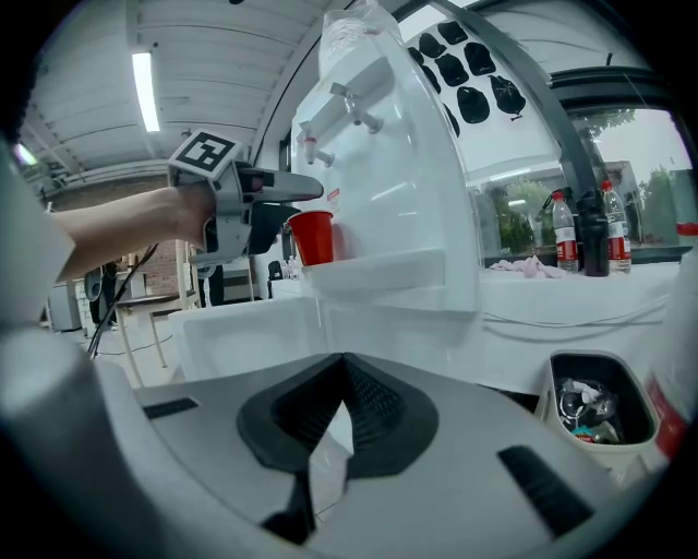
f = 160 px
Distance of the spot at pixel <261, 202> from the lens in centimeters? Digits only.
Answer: 17.8
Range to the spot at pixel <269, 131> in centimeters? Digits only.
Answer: 187.0
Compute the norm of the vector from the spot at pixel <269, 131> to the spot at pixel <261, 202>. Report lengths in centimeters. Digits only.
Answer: 288.4
